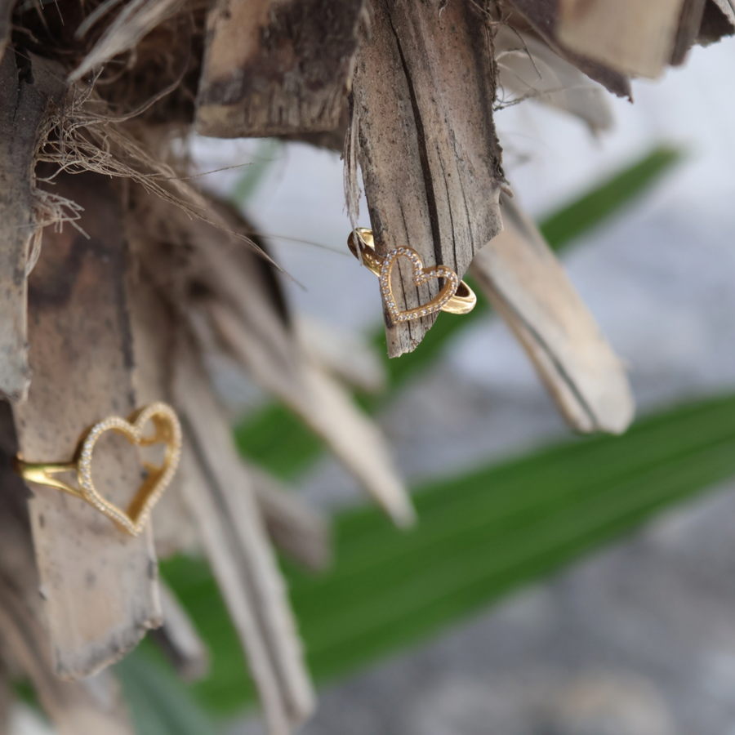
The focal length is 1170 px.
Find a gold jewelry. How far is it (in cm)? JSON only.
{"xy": [134, 437], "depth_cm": 17.1}
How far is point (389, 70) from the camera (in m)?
0.146
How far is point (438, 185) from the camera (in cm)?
14.8
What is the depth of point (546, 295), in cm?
18.2
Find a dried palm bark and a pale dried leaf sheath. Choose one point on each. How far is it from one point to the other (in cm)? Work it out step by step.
Dried palm bark: pixel (554, 327), depth ~ 18.2 cm
Pale dried leaf sheath: pixel (55, 423), depth ~ 16.6 cm
Offset across the image ~ 7.5 cm
Depth offset = 18.2 - 16.6 = 1.6 cm
Distance = sqrt(offset across the image**2 + depth offset**2) = sqrt(7.5**2 + 1.6**2) = 7.7 cm
